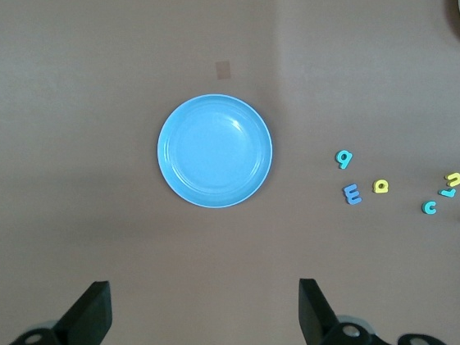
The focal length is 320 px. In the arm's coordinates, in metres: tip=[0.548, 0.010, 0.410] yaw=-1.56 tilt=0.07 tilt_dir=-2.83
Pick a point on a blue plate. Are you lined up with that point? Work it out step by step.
Blue plate: pixel (216, 149)
Where the gripper would land: (216, 165)
Error right in the image ≈ 0.000 m
Error up in the image ≈ 0.028 m
Image right, in the arm's axes = (cos(yaw), sin(yaw)) = (cos(-1.56), sin(-1.56)) = (0.011, -1.000)
Image up, in the arm's axes = (-sin(yaw), cos(yaw)) = (1.000, 0.011)
Move = error right × image right + error up × image up = 0.000 × (0.011, -1.000) + 0.028 × (1.000, 0.011) = (0.028, 0.000) m
Target = tip + move = (0.548, 0.010) + (0.028, 0.000) = (0.576, 0.010) m
Length of the move = √(0.028² + 0.000²) = 0.028 m
Lined up (within 0.02 m)? 0.028 ≥ 0.02, so no
